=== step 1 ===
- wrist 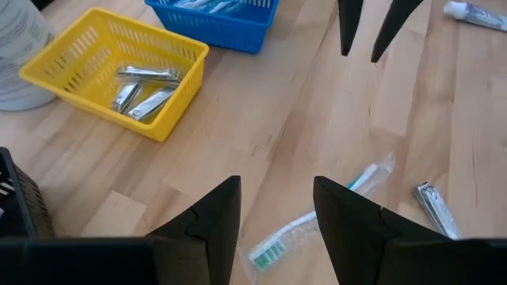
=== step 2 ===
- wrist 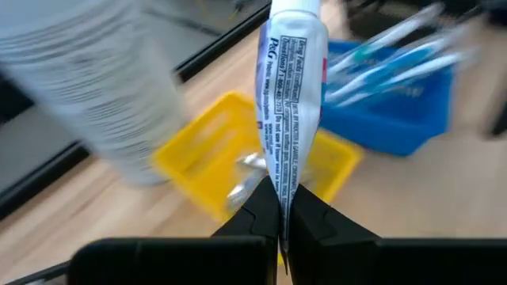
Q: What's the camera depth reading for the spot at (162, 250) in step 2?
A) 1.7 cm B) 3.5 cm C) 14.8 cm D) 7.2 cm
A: B
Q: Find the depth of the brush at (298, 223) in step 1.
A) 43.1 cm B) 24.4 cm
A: B
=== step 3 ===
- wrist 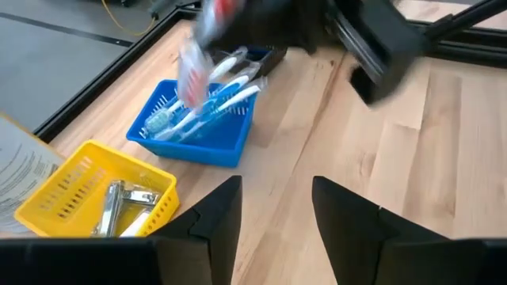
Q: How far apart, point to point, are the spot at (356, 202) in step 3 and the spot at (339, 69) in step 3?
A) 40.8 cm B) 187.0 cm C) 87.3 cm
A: A
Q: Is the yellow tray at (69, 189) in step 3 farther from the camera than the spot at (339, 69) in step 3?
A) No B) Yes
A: A
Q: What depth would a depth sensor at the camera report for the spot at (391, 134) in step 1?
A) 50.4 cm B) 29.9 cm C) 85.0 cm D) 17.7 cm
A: B
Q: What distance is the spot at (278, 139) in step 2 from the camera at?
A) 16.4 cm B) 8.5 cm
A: B
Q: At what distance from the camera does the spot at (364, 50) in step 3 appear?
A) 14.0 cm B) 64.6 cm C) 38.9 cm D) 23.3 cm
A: A
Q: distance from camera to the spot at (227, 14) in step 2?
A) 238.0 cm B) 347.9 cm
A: A
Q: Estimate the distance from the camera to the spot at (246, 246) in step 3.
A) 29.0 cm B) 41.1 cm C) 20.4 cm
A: A
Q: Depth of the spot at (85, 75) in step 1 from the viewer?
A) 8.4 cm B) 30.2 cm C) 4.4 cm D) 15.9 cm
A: B
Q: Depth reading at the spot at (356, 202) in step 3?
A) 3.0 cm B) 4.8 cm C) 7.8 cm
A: C
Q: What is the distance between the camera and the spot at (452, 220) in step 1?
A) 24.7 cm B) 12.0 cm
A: A
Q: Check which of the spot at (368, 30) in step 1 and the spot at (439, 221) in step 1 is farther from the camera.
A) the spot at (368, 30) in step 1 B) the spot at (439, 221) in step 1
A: A
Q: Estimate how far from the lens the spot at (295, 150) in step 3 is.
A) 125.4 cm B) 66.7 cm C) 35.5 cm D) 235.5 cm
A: C
